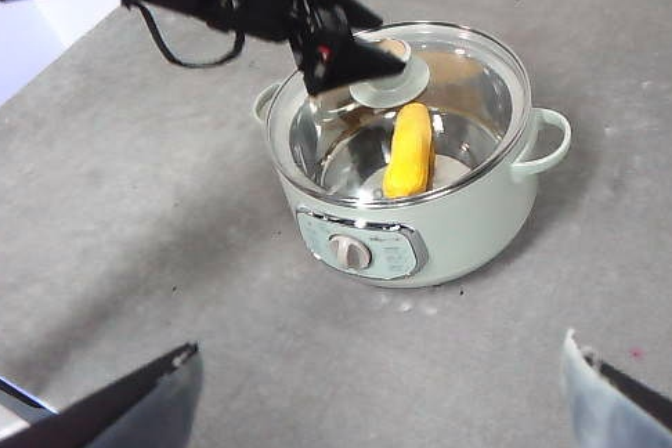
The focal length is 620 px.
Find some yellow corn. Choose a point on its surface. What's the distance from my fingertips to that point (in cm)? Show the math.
Where the fingertips would meet: at (392, 358), depth: about 13.4 cm
Yellow corn: at (411, 147), depth: about 59.8 cm
Ahead = object depth - fingertip depth = 59.8 - 13.4 = 46.4 cm
Right of the fingertips: about 1.8 cm
Down from the fingertips: about -11.4 cm
Distance = sqrt(ahead^2 + right^2 + down^2) = sqrt(46.4^2 + 1.8^2 + (-11.4)^2) = 47.8 cm
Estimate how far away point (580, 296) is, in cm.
56.0
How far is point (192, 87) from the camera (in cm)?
85.3
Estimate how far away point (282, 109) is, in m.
0.60
